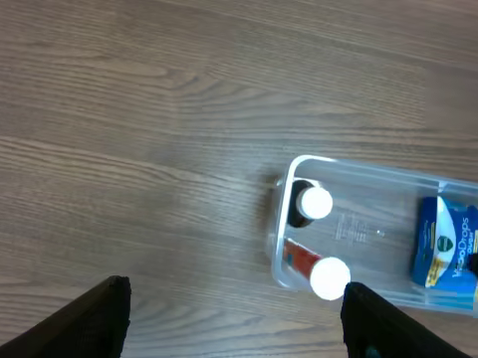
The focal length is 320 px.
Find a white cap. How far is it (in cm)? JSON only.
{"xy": [330, 277], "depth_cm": 26.7}
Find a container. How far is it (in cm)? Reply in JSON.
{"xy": [365, 233], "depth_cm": 41.9}
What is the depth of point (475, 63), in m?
0.457
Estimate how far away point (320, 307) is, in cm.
40.6
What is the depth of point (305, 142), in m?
0.421
